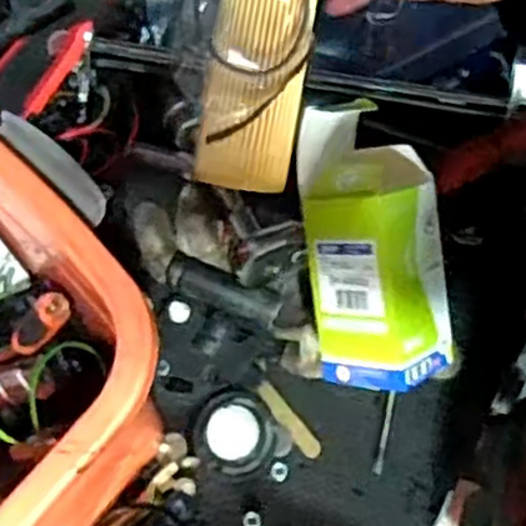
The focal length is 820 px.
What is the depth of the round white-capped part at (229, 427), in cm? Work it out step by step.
Opposite edges: (234, 390), (234, 474)
Physical span ≈ 5.2 cm
Span in the image = 474 - 390 = 84 px
Distance from the camera = focal length * physical span / span in the image = 820 * 5.2 / 84 = 50.8 cm
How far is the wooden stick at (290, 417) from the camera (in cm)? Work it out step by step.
Opposite edges: (258, 385), (318, 457)
Physical span ≈ 6.1 cm
Span in the image = sqrt((318 - 258)^2 + (457 - 385)^2) = 94 px
Distance from the camera = focal length * physical span / span in the image = 820 * 6.1 / 94 = 53.2 cm
